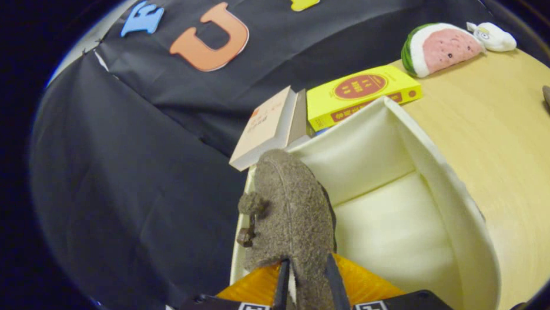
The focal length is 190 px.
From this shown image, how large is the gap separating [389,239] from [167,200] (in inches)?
33.84

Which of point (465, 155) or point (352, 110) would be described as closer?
point (465, 155)

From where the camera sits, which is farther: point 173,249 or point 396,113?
point 173,249

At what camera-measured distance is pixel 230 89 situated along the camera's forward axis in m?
0.747

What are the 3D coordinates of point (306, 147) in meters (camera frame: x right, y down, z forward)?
(0.035, -0.009, 0.211)

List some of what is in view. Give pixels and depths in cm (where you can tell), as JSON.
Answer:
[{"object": "light wooden table", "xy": [517, 151]}, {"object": "yellow book", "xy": [362, 95], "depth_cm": 35.8}, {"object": "watermelon-slice plush toy", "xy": [440, 47]}, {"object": "fuzzy grey-brown shoe", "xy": [289, 215]}, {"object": "open storage box", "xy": [447, 192]}, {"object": "tan book", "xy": [268, 127], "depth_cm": 43.8}]

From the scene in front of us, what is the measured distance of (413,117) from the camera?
29.4 centimetres

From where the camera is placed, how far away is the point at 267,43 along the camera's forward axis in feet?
1.966

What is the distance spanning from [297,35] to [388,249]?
0.755m

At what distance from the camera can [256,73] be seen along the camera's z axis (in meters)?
0.687

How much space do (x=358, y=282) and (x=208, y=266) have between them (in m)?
0.926

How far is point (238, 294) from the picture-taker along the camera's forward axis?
7.5 cm

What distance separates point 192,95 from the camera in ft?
2.547

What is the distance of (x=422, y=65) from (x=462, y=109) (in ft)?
0.589

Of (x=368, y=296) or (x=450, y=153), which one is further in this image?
(x=450, y=153)

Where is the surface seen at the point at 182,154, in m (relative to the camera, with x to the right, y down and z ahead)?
(-0.461, -0.013, 0.855)

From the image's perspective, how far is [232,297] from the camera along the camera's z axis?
71mm

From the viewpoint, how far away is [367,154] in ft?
0.654
